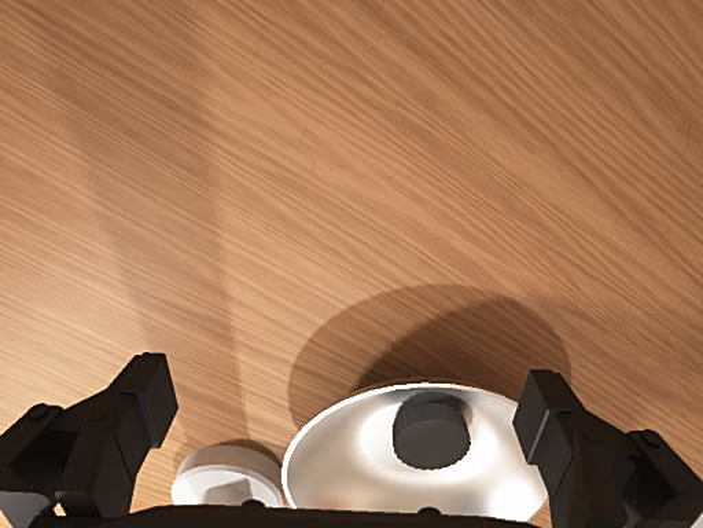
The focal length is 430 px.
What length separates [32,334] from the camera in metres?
0.290

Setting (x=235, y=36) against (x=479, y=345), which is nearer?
(x=235, y=36)

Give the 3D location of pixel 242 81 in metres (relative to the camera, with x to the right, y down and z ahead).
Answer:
(-0.053, -0.088, 0.210)

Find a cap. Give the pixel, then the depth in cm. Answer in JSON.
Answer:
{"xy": [430, 436], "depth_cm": 30.7}

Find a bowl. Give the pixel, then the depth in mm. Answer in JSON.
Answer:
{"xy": [378, 480], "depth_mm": 354}

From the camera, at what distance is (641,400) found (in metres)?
0.314

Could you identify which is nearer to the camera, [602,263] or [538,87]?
[538,87]

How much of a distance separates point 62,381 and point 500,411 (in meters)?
0.312

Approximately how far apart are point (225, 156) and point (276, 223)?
45 millimetres

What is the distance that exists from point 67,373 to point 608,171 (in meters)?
0.370

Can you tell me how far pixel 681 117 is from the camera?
215 millimetres

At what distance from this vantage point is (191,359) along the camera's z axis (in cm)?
29.9

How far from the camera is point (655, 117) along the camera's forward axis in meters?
0.216

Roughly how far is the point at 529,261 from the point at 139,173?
227 mm

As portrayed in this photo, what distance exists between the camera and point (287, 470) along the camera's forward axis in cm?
29.6

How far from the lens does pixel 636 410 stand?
319mm

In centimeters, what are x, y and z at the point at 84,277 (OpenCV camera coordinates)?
(-16.5, 0.8, 26.6)

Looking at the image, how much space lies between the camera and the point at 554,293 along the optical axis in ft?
0.881

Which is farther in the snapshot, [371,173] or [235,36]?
[371,173]
